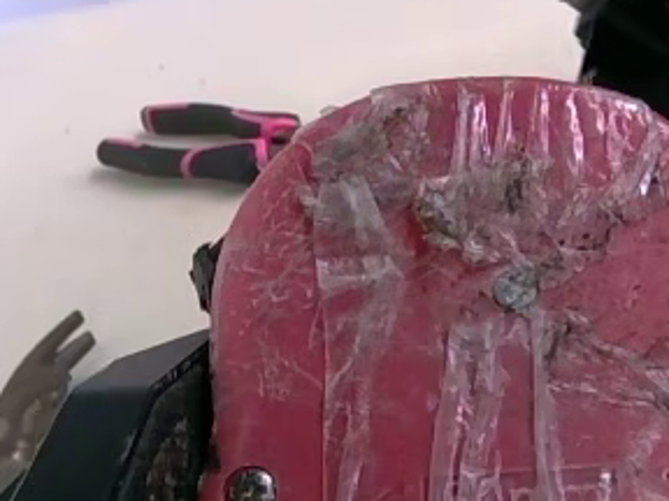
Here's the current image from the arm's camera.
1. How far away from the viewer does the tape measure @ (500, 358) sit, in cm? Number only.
8.5
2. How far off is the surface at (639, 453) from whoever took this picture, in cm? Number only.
8.0
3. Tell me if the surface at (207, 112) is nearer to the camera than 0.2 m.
no
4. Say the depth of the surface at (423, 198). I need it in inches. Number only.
3.8
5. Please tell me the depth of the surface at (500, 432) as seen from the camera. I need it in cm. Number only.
8.2
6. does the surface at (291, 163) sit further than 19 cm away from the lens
no
